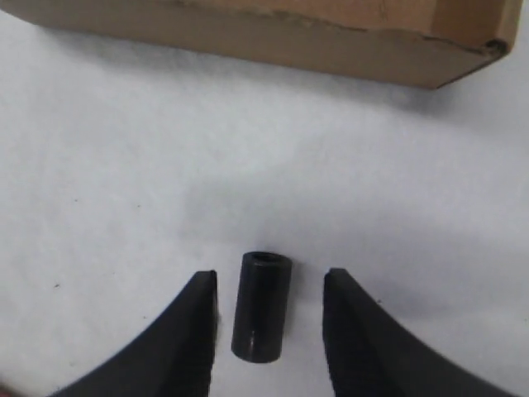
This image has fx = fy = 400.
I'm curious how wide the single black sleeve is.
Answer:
About 1.8cm.
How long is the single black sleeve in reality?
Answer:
Roughly 3.8cm.
